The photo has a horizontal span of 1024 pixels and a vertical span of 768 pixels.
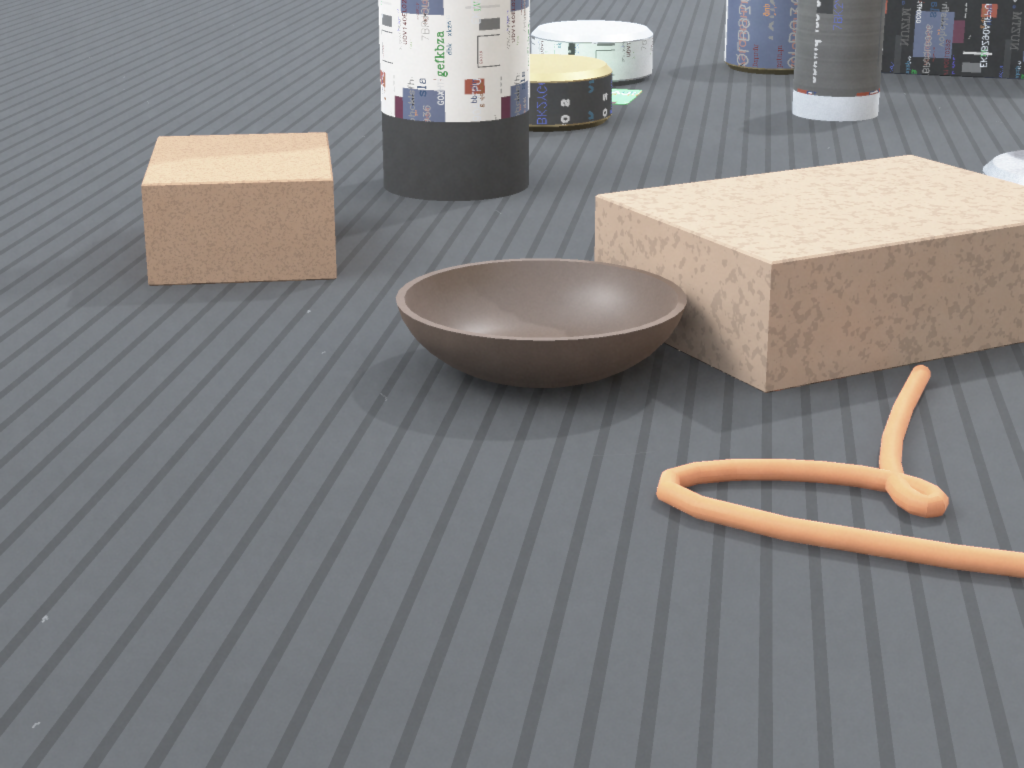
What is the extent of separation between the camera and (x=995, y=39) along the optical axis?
4.011ft

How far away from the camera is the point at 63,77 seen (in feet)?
4.08

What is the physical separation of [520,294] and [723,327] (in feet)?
0.28

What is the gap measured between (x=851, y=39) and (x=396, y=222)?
1.214 ft

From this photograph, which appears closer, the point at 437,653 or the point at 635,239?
the point at 437,653

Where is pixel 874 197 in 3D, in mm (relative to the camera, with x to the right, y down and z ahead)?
(141, -72, 679)

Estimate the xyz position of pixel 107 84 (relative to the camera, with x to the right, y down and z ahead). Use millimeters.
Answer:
(-281, -208, 1214)

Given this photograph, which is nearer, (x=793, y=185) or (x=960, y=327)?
(x=960, y=327)

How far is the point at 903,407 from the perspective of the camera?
57.3 cm

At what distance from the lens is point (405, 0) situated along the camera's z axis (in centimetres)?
85.4

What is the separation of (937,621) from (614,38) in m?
0.80

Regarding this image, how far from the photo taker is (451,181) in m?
0.88

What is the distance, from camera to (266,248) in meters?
0.73

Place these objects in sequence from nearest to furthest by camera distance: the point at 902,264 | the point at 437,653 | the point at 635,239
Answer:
the point at 437,653 → the point at 902,264 → the point at 635,239

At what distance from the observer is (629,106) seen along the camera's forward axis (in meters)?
1.13

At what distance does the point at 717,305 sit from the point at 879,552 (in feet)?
0.54

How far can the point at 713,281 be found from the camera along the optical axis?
24.48 inches

